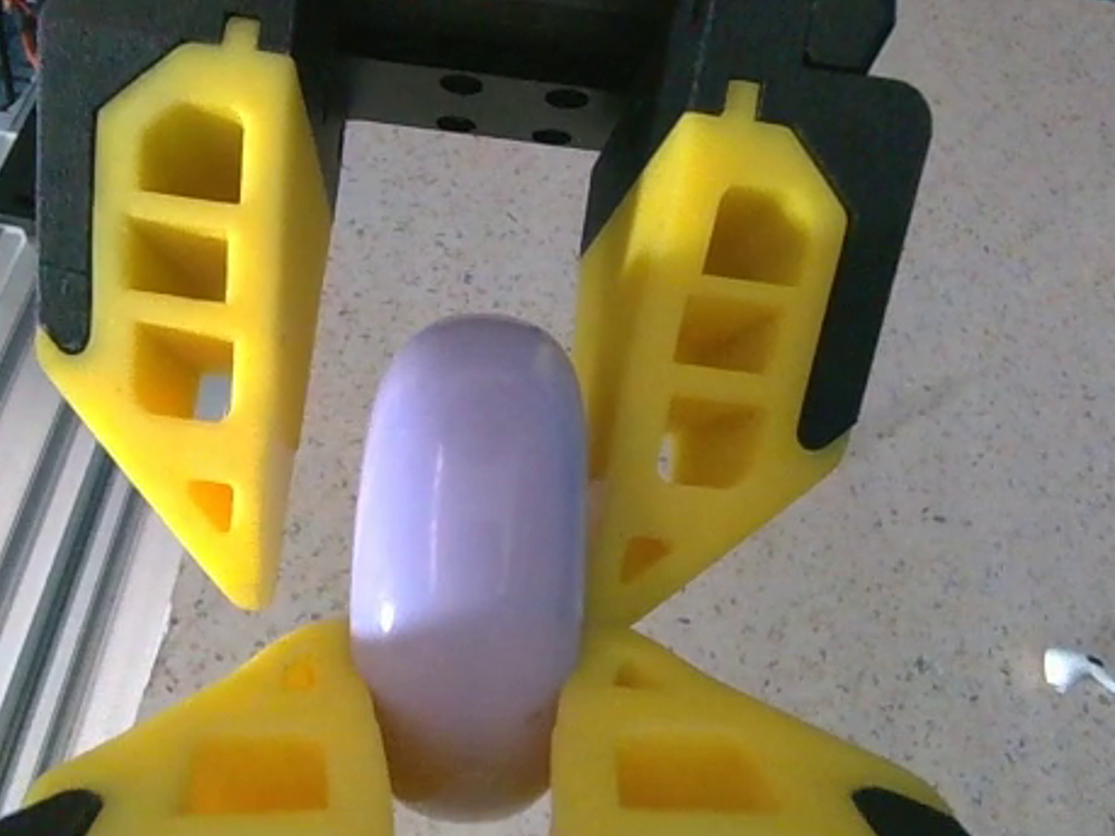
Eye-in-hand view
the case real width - 1.9 cm.
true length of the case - 4.3 cm.
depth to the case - 7.5 cm.
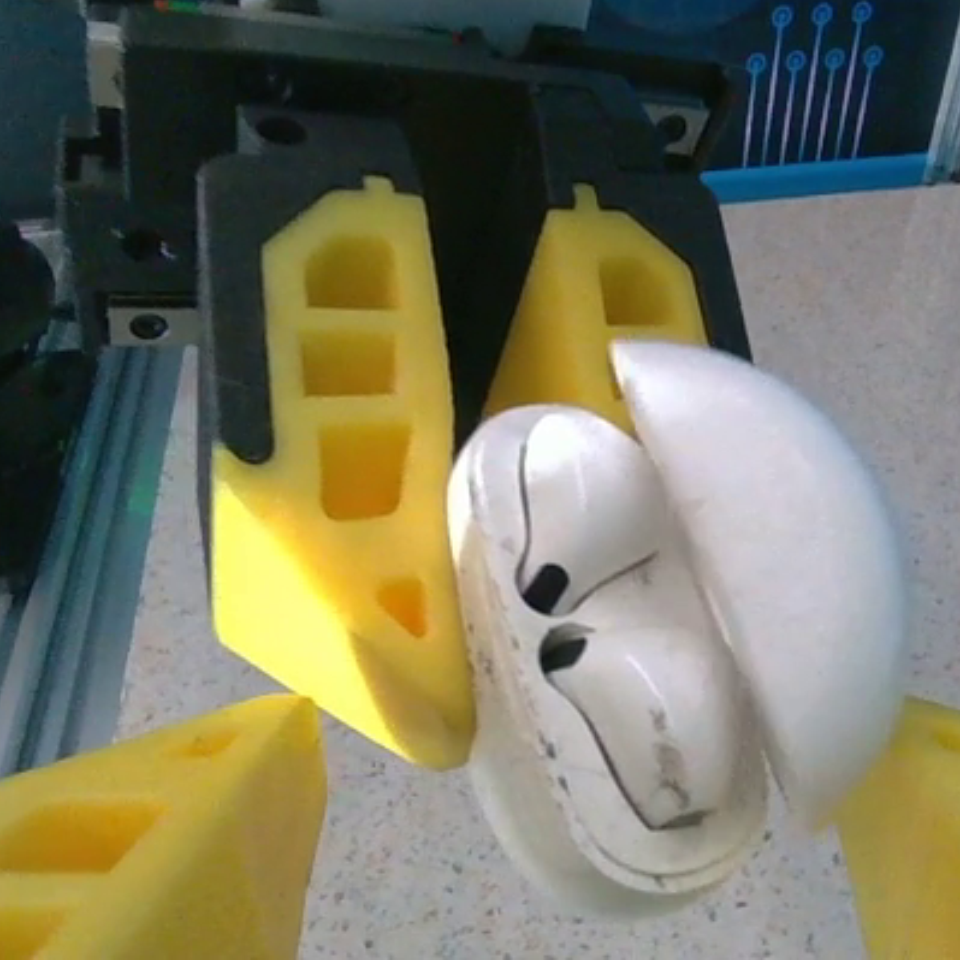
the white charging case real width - 4.0 cm.
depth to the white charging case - 8.4 cm.
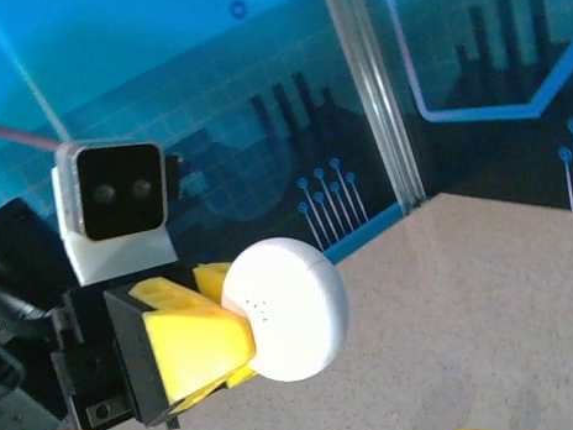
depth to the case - 15.4 cm.
